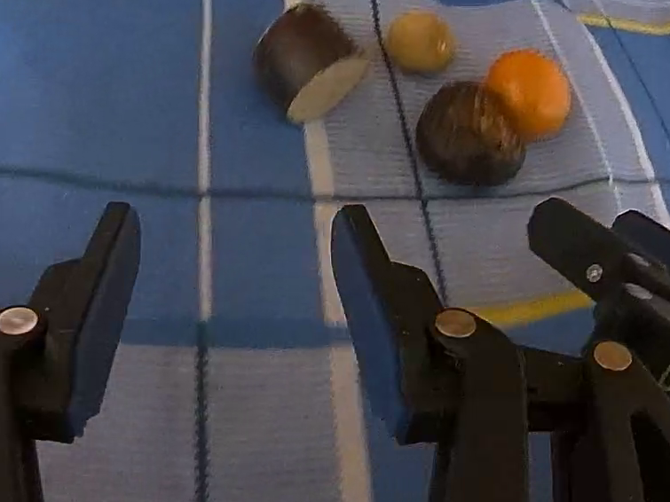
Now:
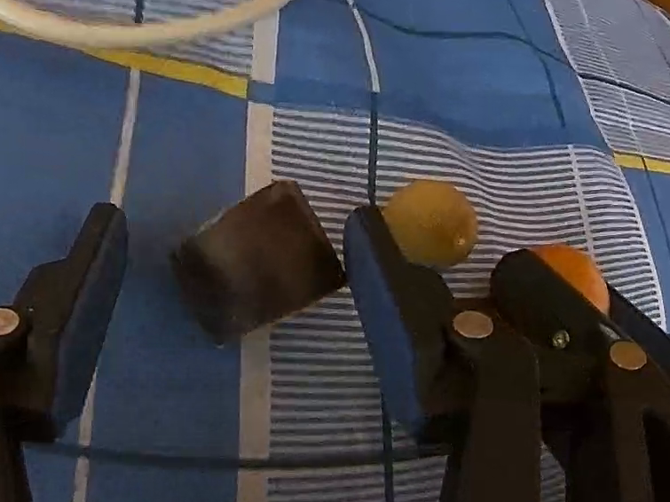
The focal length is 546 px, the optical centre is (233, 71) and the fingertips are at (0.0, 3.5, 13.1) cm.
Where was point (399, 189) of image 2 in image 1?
[396, 20]
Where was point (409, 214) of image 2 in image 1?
[405, 30]
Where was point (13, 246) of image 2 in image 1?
[141, 80]
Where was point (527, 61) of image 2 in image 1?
out of view
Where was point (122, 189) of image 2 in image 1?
[210, 40]
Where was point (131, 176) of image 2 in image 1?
[214, 32]
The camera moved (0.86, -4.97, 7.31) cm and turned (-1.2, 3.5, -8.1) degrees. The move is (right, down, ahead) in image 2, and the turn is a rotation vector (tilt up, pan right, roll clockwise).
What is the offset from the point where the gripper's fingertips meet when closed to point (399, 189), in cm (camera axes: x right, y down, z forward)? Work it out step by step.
Match in image 1: (396, 20)
Lens distortion: small
With the camera's turn undone = (396, 20) rotated by (1.2, -3.5, 8.1) degrees = (367, 30)
Shift in y = 30 - 189 = -159 px
Pixels from centre = 30 - 71 = -41 px
Depth = (focal length * move down - pixels from centre * move ahead) / shift = (546 * (-4.97) - (-41) * 7.31) / (-159) = (-2713.62 - (-299.71)) / (-159) = -2413.91 / (-159) = 15.2 cm
Right of the camera ≈ 4.9 cm
Down from the camera ≈ 3.5 cm
Offset = (right, down, depth) - fingertips = (4.9, 3.5, 15.2) - (0.0, 3.5, 13.1) = (4.9, 0.0, 2.1) cm
Would the fingertips close on that exact spot? no
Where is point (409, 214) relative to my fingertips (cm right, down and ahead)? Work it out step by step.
Match in image 1: (405, 30)
Lens distortion: large, but it mostly cancels out here
With the camera's turn undone = (405, 30) rotated by (1.2, -3.5, 8.1) degrees = (374, 41)
Shift in y = 41 - 214 = -173 px
Pixels from centre = 41 - 71 = -30 px
Depth = (focal length * move down - pixels from centre * move ahead) / shift = (546 * (-4.97) - (-30) * 7.31) / (-173) = (-2713.62 - (-219.3)) / (-173) = -2494.32 / (-173) = 14.4 cm
Right of the camera ≈ 5.0 cm
Down from the camera ≈ 4.0 cm
Offset = (right, down, depth) - fingertips = (5.0, 4.0, 14.4) - (0.0, 3.5, 13.1) = (5.0, 0.5, 1.3) cm
Would the fingertips close on that exact spot? maybe
